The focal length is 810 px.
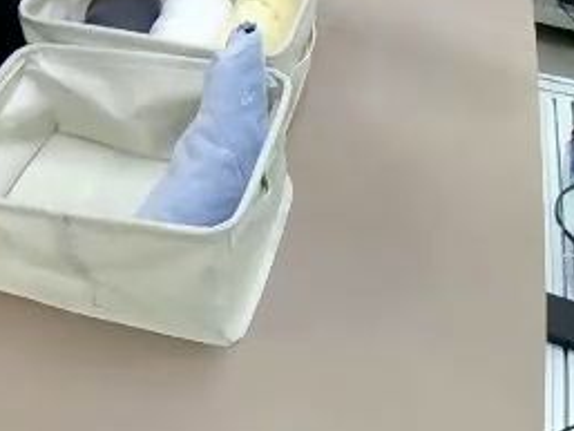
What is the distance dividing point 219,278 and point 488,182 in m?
0.354

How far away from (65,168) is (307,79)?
0.999ft

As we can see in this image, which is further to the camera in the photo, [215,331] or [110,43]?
[110,43]

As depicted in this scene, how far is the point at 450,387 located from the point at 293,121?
35.6 centimetres

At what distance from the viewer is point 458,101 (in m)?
0.934

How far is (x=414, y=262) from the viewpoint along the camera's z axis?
0.759 metres

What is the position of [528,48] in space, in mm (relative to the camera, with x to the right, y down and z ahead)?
(320, -225, 1029)

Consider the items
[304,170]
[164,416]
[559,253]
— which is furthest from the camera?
[559,253]

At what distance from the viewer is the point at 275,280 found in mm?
734

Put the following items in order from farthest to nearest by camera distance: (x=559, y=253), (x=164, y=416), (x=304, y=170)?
1. (x=559, y=253)
2. (x=304, y=170)
3. (x=164, y=416)

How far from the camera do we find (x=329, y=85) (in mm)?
934

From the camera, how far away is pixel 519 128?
91.2 centimetres

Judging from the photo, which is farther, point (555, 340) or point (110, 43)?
point (555, 340)

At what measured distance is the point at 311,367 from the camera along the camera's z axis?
2.201 feet

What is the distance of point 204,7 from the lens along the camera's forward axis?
891 millimetres

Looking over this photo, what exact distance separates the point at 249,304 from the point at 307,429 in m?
0.126

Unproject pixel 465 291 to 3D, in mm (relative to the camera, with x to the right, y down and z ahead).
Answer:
(167, 69, 738)

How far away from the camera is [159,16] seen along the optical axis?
2.940 feet

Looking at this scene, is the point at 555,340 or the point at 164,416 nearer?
the point at 164,416

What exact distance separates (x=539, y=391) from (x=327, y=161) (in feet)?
1.068

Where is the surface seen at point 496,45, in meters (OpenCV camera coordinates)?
(0.275, -0.225, 1.024)

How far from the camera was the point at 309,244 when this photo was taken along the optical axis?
765 millimetres

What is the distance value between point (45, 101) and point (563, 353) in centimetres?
62.8
